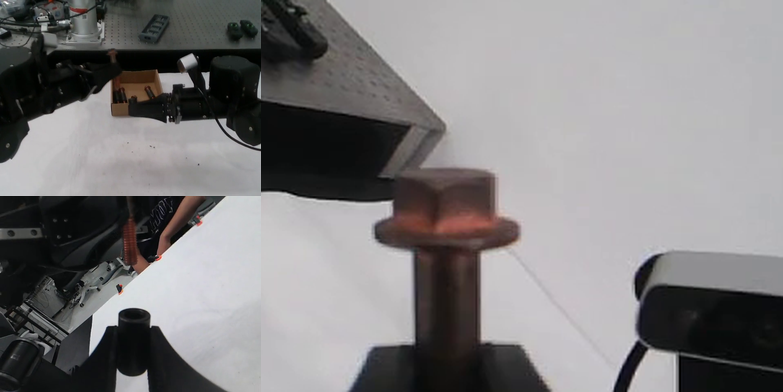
Looking through the camera, the surface at 652,290 is about 227 millimetres away.
Along the camera's viewing axis, the surface at 553,265 is 836 millimetres out.
The surface at 266,330 lies at a distance from the copper bolt located at 447,220 of about 424 millimetres.
From the lens, the copper bolt located at 447,220 is about 103 millimetres away.
